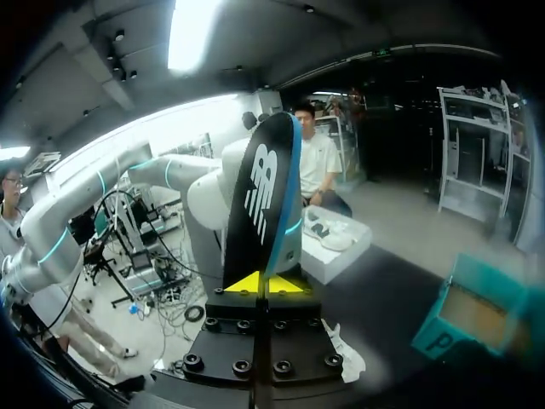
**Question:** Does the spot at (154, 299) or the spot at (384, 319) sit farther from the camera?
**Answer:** the spot at (154, 299)

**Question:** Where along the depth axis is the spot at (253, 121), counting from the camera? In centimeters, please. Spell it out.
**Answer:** four hundred forty-one centimetres

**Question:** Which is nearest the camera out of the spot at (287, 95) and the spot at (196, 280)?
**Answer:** the spot at (196, 280)

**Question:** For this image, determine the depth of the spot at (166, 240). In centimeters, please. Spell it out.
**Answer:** two hundred seventy-one centimetres

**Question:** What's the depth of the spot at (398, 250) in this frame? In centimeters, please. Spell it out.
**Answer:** one hundred fifty-five centimetres

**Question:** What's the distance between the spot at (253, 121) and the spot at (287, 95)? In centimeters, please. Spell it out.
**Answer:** one hundred thirty-four centimetres

